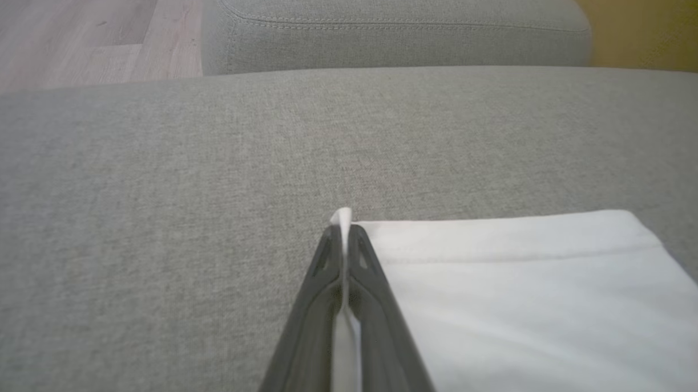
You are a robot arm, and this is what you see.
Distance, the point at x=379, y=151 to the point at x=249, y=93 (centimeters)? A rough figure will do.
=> 8 centimeters
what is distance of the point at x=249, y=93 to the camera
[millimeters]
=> 159 millimeters
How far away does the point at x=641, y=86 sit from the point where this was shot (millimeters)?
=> 220 millimeters
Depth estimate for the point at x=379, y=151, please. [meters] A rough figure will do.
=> 0.13 meters
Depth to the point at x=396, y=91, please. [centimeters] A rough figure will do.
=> 17 centimeters
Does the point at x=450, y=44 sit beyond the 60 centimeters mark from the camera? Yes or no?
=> no
